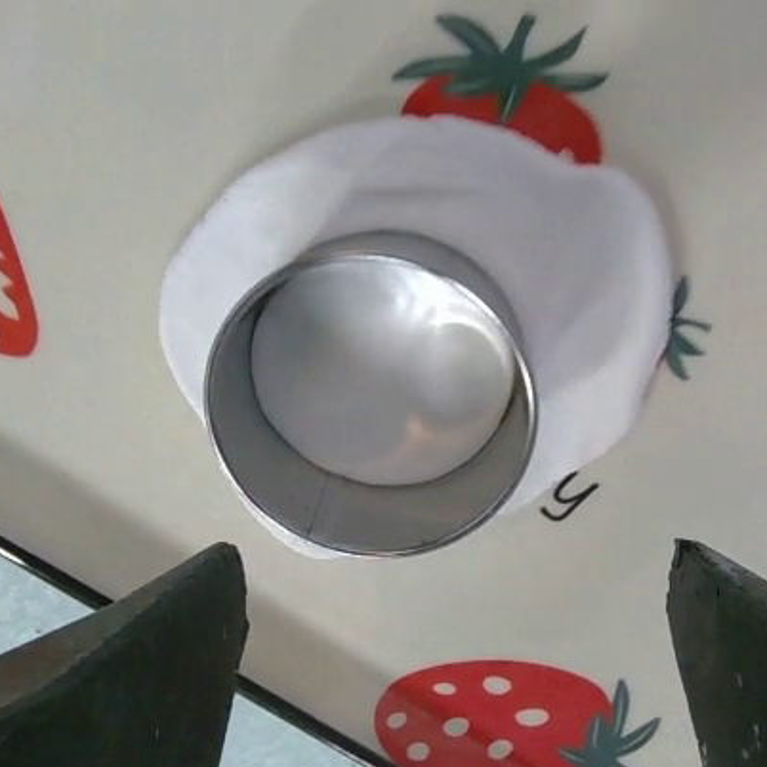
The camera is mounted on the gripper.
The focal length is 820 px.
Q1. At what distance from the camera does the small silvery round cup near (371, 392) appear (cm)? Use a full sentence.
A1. The z-distance from the camera to the small silvery round cup near (371, 392) is 20.5cm.

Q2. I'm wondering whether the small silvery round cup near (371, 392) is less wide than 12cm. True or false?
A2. True.

